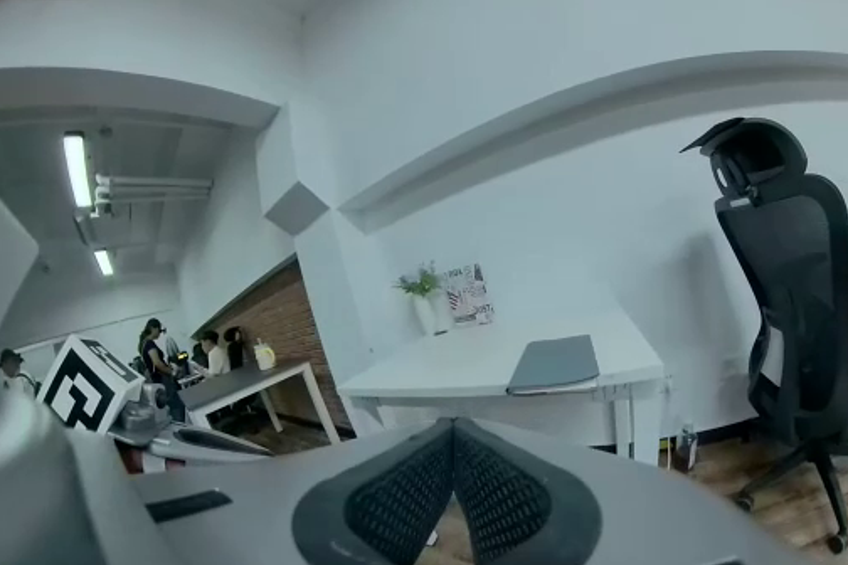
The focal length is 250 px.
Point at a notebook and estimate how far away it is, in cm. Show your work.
Location: (554, 362)
Opposite edges: (515, 368), (594, 357)
Size in pixels = sqrt((594 - 515)**2 + (368 - 357)**2) = 80 px
Physical size ~ 15.5 cm
Distance from the camera = focal length * physical size / size in pixels = 250 * 15.5 / 80 = 48.4 cm
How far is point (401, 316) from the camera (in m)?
1.296
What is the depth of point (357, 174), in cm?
108.2
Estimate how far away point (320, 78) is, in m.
1.102
